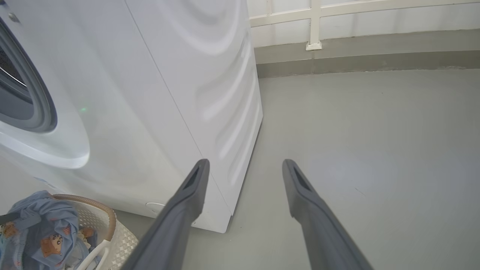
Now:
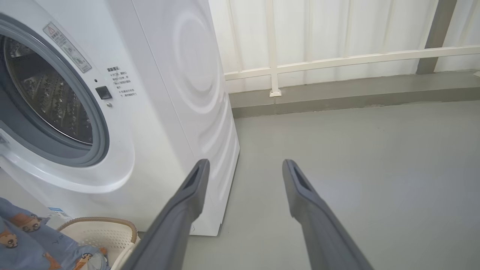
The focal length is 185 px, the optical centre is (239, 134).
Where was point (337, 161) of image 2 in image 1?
[401, 141]
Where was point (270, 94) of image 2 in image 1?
[307, 47]
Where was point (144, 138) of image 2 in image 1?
[80, 84]
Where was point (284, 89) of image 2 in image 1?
[326, 41]
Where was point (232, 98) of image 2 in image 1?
[257, 52]
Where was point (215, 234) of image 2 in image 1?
[223, 230]
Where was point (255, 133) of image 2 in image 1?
[283, 97]
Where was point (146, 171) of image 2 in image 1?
[108, 145]
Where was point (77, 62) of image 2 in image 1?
out of view
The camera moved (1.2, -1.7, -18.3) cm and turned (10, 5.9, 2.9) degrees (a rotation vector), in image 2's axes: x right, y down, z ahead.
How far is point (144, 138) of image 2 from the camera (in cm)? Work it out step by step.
In image 1: (80, 84)
Lens distortion: too large to triangulate
Estimated depth ≈ 33.3 cm
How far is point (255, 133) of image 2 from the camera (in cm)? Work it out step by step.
In image 1: (283, 97)
Lens distortion: small
Corrected for the turn = (283, 97) rotated by (-10, -5.9, -2.9) degrees = (262, 129)
Parallax in x = 262 - 255 = 7 px, too small to triangulate
Estimated depth ≈ 95.2 cm
